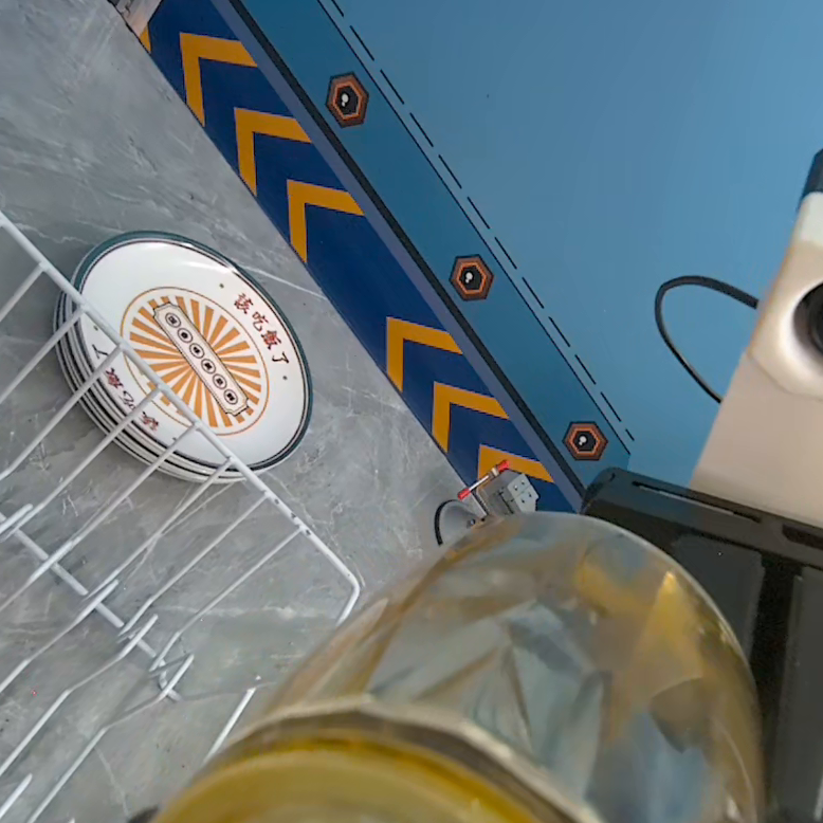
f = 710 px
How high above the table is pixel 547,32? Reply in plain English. It's 28.6 cm up.
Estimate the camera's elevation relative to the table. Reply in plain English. The camera is at 41.7 cm.
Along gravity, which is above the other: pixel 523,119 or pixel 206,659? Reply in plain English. It's pixel 523,119.
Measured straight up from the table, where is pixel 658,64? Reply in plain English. Its height is 34.4 cm.
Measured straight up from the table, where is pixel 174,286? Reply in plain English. Its height is 3.1 cm.
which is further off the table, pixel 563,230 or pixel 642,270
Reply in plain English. Pixel 642,270 is higher.
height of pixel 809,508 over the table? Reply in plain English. Its height is 37.6 cm.
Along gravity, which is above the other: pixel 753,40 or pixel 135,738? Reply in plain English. It's pixel 753,40.
